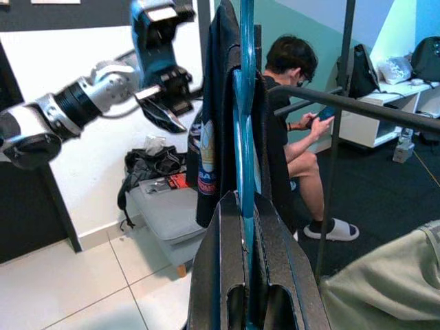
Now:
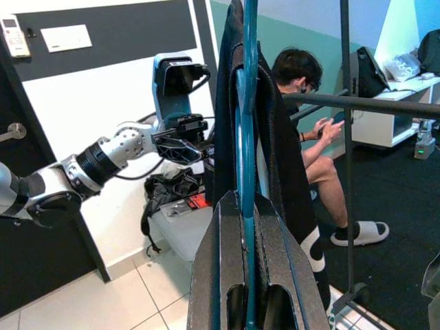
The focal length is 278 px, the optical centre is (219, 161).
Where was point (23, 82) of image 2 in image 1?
[1, 33]
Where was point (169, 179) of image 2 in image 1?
[151, 156]
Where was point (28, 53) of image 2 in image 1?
[7, 2]
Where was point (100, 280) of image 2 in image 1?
[71, 250]
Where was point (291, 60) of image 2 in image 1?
[287, 48]
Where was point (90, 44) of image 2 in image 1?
[78, 2]
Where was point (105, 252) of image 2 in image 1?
[78, 222]
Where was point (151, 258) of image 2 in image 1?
[124, 233]
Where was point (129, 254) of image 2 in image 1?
[103, 226]
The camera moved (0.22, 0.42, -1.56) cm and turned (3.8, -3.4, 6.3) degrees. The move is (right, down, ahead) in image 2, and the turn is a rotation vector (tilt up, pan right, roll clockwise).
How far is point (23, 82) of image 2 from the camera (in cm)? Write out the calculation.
Same point in image 1: (1, 33)
Lens distortion: small
Without the rotation = (1, 33) rotated by (-3.8, 3.4, -6.3) degrees = (21, 82)
Shift in x = 21 − 23 = -2 px, too small to triangulate
Depth by eye ≈ 95.4 cm
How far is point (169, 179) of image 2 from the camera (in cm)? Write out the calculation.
Same point in image 1: (151, 156)
Lens distortion: small
Without the rotation = (151, 156) rotated by (-3.8, 3.4, -6.3) degrees = (169, 181)
Shift in y = 181 − 179 = 2 px, too small to triangulate
Depth by eye ≈ 124.3 cm
